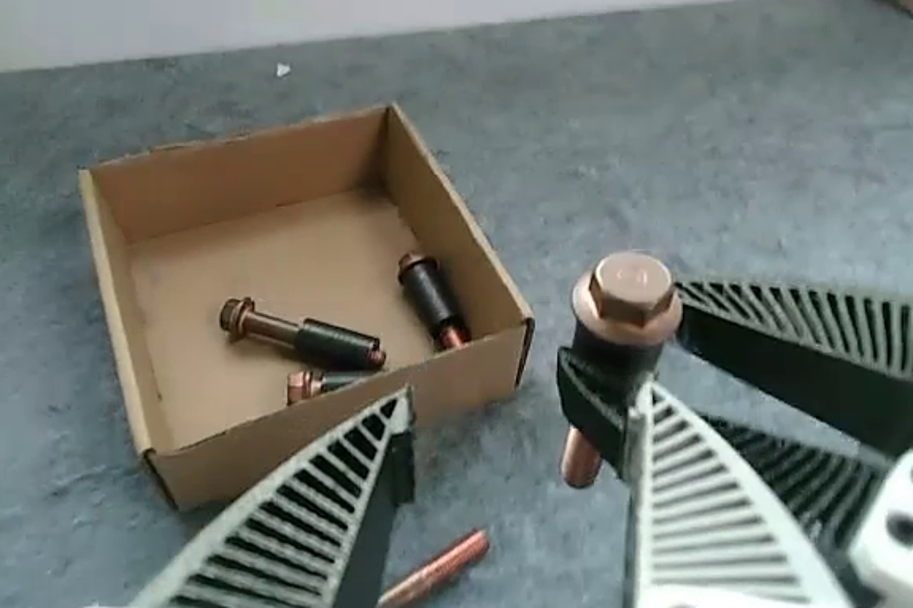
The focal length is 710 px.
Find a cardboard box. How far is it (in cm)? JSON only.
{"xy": [297, 218], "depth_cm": 37.9}
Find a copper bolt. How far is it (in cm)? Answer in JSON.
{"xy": [445, 567], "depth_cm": 26.4}
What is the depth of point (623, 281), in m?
0.136
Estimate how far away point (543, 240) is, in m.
0.384
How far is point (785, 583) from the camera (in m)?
0.084
